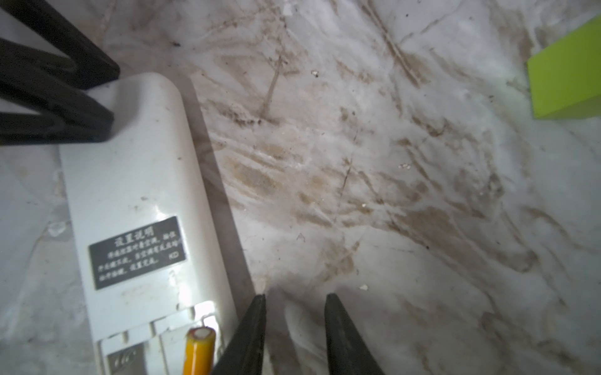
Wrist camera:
The black label has a depth from the camera of eight centimetres.
The longest measurement of the black label is around four centimetres.
The Euclidean distance from the black label at (x=142, y=250) to the thin orange cylindrical battery at (x=203, y=339) measures four centimetres.
